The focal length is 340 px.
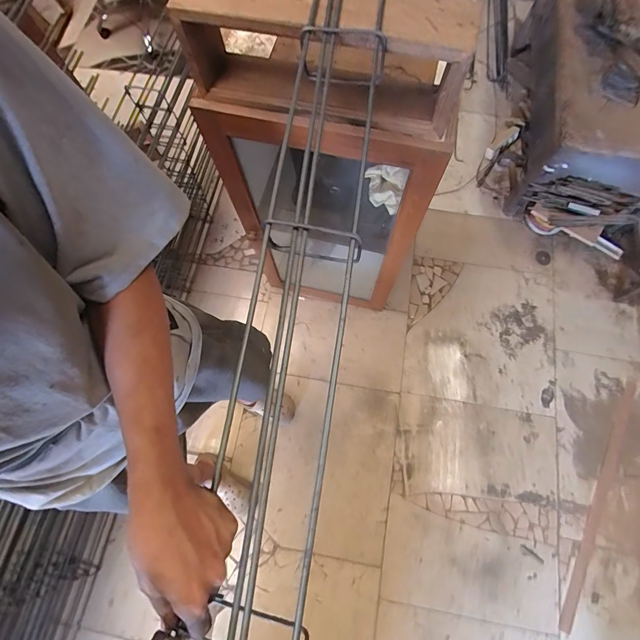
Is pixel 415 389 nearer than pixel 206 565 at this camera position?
No

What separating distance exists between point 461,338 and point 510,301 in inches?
10.66

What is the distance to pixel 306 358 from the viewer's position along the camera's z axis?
1.44m

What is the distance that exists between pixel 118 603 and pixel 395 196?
172.1 centimetres

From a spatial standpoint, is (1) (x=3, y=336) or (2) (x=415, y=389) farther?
(2) (x=415, y=389)

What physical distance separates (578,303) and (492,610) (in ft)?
4.11

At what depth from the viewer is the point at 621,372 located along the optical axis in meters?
1.42

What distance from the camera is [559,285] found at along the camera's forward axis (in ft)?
4.99

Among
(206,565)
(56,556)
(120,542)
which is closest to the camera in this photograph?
(206,565)

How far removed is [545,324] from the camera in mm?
1487

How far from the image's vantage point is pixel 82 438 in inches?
14.56

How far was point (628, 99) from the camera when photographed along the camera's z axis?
1262 mm

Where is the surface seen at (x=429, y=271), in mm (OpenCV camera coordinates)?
(496, -221, 1553)

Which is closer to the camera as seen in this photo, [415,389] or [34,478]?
[34,478]

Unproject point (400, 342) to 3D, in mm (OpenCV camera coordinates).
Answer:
(340, 97, 1440)

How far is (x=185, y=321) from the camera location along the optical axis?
472 mm

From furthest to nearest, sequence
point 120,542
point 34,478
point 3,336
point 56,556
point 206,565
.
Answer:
point 120,542, point 56,556, point 34,478, point 206,565, point 3,336

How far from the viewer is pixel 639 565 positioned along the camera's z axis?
1.22 m

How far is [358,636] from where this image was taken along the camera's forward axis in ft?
3.81

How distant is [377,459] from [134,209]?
1.26m

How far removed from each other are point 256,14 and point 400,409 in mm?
1251

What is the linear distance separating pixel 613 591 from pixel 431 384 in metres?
0.93

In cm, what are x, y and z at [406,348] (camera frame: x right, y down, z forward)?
(36.4, 11.9, 143.8)
